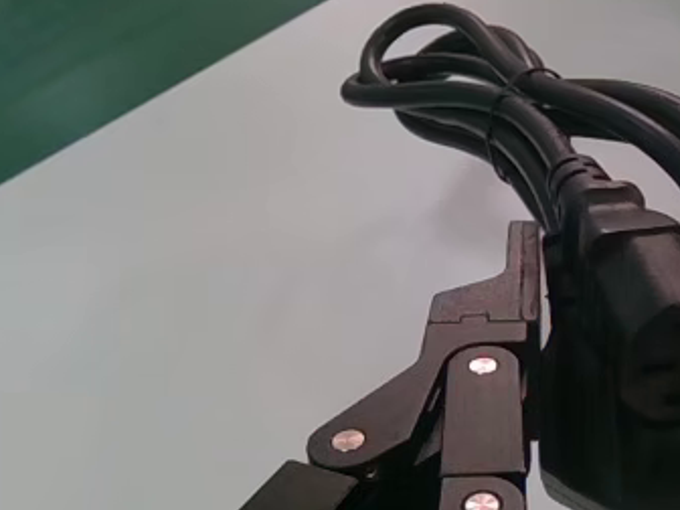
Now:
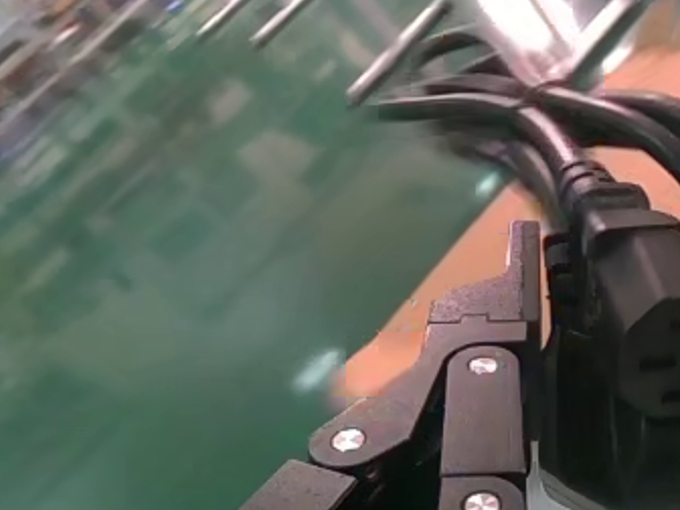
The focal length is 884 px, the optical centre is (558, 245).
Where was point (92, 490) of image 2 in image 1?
[143, 41]
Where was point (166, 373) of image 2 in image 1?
out of view
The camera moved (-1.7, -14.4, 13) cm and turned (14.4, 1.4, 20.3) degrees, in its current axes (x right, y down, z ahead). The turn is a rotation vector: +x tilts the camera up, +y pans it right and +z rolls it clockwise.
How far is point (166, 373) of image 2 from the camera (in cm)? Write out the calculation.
Same point in image 1: out of view, so can't triangulate
Depth ≈ 226.3 cm
